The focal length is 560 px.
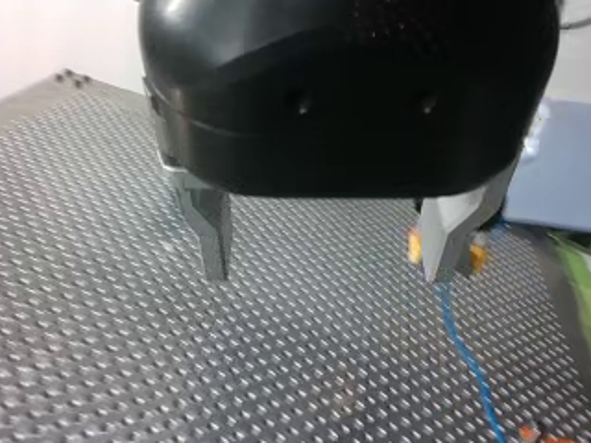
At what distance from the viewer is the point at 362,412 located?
18.56 inches

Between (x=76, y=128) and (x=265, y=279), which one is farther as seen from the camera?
(x=76, y=128)

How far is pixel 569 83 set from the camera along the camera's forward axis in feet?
3.925

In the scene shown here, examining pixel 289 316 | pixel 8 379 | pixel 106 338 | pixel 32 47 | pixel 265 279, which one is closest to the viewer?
pixel 8 379

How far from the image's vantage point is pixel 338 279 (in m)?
0.629

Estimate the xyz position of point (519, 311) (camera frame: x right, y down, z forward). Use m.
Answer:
(0.269, 0.108, 0.677)

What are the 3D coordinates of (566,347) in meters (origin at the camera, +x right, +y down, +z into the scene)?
(0.306, 0.143, 0.637)

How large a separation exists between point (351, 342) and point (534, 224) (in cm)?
45.4

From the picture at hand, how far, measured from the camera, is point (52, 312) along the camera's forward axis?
18.67 inches

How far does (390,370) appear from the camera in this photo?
0.525m

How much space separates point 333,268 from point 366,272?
4.2cm

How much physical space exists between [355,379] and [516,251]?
1.353 ft

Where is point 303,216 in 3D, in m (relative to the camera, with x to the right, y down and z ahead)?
(0.011, -0.006, 0.726)

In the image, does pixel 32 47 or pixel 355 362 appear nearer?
pixel 355 362

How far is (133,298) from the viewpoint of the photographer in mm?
513

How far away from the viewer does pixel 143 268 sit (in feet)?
1.812

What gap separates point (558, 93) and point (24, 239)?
1.095 metres

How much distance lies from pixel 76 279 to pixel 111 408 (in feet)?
0.491

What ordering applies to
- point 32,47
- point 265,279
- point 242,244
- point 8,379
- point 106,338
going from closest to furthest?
point 8,379 → point 106,338 → point 265,279 → point 242,244 → point 32,47

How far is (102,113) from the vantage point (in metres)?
0.815

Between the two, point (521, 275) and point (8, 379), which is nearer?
point (8, 379)

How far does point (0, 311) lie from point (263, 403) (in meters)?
0.228

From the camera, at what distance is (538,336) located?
2.103 feet
